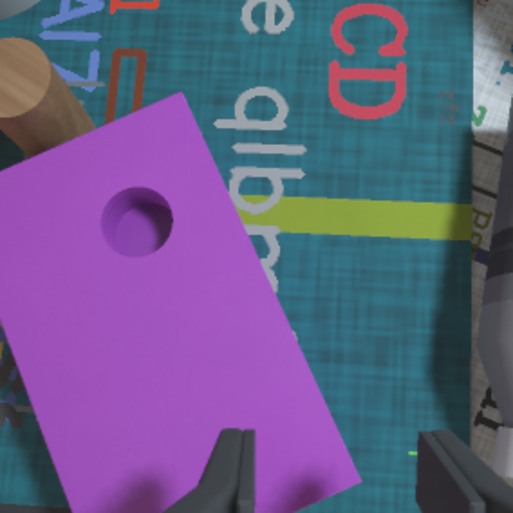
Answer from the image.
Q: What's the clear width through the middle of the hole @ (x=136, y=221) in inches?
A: 0.8
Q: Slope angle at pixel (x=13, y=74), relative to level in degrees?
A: 0
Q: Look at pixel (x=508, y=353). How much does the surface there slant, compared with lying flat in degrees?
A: 63
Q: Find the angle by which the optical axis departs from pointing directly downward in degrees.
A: 14
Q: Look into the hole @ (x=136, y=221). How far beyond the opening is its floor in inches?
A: 0.6
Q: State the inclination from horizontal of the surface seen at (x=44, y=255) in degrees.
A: 0
